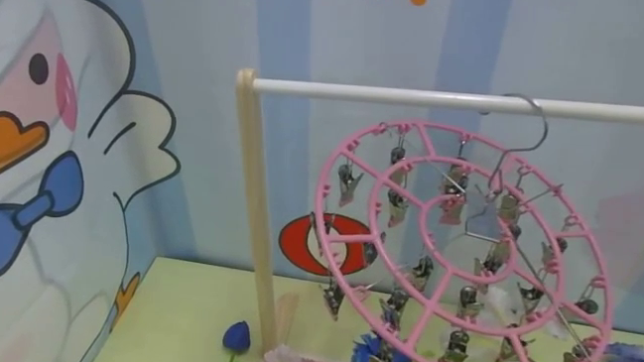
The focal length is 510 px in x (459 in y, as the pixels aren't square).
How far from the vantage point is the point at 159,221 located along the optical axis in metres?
0.768

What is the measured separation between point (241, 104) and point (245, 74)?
0.026m

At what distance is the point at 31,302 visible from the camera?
480 millimetres

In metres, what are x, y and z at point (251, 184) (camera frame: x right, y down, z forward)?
(-0.064, 0.003, 0.460)

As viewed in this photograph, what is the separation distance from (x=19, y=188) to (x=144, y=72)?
9.09 inches

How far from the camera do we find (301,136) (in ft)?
2.027

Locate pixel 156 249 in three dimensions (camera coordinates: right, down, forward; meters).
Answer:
(-0.265, 0.122, 0.799)

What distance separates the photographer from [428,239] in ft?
1.502

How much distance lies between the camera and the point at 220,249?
80.4 cm

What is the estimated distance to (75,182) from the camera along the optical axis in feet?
1.671

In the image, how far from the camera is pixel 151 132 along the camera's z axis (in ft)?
2.147

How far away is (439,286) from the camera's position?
43.3cm

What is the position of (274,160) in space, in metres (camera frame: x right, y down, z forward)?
(-0.059, -0.029, 0.638)

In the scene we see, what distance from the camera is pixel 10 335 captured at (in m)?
0.462

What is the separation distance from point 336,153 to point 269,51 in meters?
0.165
